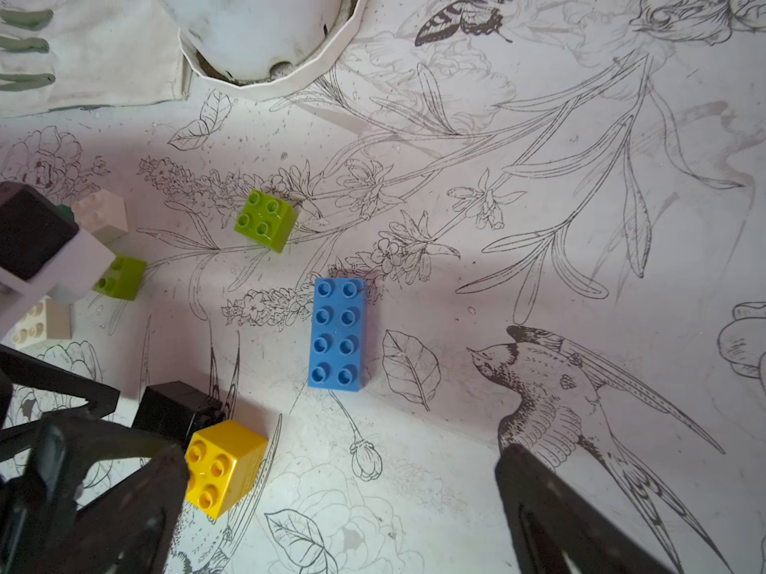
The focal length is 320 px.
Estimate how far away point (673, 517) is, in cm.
16.1
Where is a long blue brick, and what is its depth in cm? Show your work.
Location: (337, 333)
Edge pixels: (311, 333), (364, 335)
Size in pixels = √((364 - 311)² + (335 - 333)²) = 53 px
Real size ≈ 3.3 cm
Depth = focal length × real size / size in pixels = 320 × 3.3 / 53 = 19.9 cm
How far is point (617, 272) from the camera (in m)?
0.186
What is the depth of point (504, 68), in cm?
22.4
